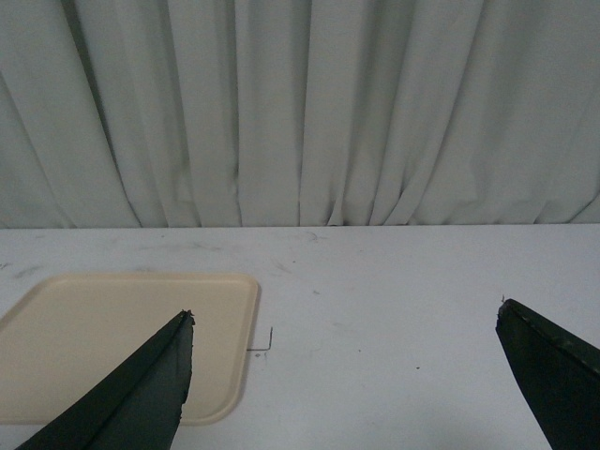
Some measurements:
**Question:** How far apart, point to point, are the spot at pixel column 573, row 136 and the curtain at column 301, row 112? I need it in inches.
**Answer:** 15.8 inches

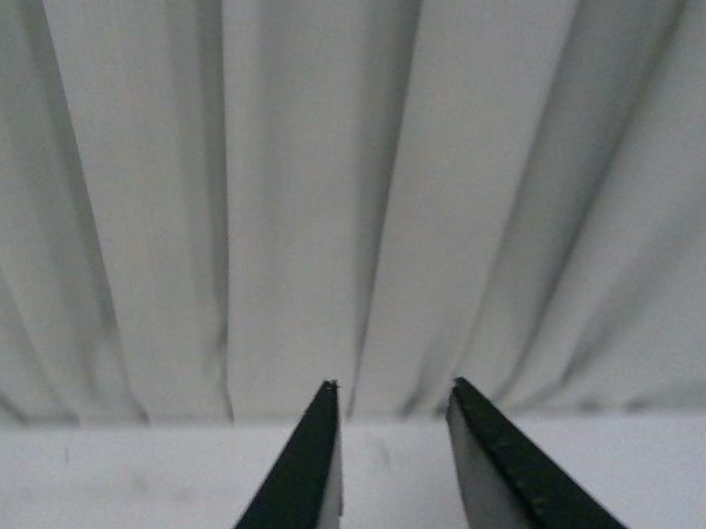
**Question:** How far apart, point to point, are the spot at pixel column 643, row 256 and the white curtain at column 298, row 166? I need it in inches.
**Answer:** 8.7 inches

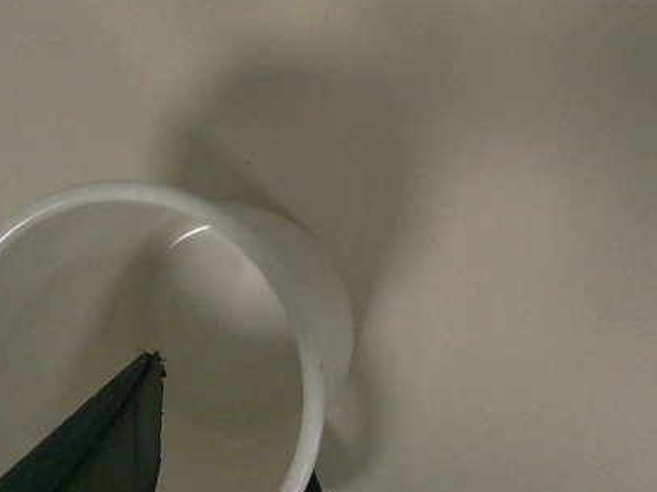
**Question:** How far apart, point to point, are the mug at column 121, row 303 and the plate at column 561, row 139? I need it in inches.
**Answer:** 6.5 inches

